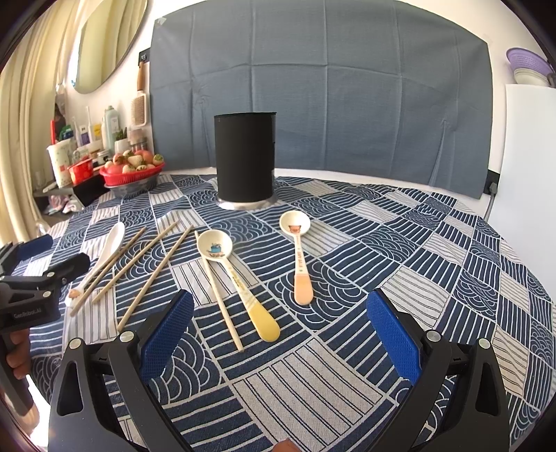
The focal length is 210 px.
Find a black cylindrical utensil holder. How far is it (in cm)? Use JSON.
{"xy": [244, 137], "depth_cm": 30.7}
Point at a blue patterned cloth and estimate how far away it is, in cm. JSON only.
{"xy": [325, 386], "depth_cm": 11.4}
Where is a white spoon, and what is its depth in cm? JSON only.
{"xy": [215, 245], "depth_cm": 25.2}
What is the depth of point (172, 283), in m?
0.200
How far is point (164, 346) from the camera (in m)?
0.072
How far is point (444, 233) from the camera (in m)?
0.297
